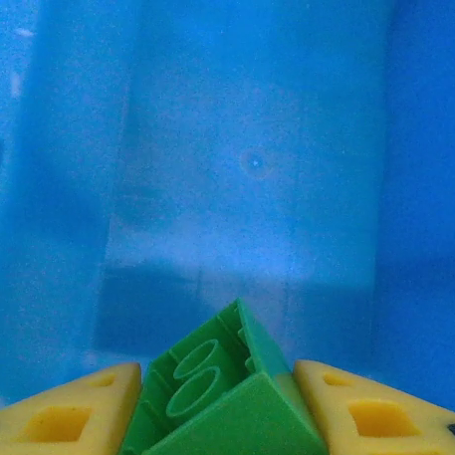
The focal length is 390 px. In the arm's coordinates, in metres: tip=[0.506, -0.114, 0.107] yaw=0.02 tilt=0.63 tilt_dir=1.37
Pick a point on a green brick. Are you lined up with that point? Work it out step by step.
Green brick: pixel (225, 418)
Going straight down, the gripper lands at: (215, 386)
Error right in the picture ~ -0.004 m
Error up in the picture ~ 0.001 m
Picture right, in the arm's axes = (cos(yaw), sin(yaw)) = (cos(0.02), sin(0.02)) = (1.000, 0.020)
Picture up, in the arm's axes = (-sin(yaw), cos(yaw)) = (-0.020, 1.000)
Move = error right * picture right + error up * picture up = -0.004 * (1.000, 0.020) + 0.001 * (-0.020, 1.000) = (-0.004, 0.001) m
New position = tip + move = (0.506, -0.114) + (-0.004, 0.001) = (0.502, -0.113) m
Distance to move = sqrt((-0.004)**2 + 0.001**2) = 0.004 m
Lined up (within 0.02 m)? 0.004 < 0.02, so yes
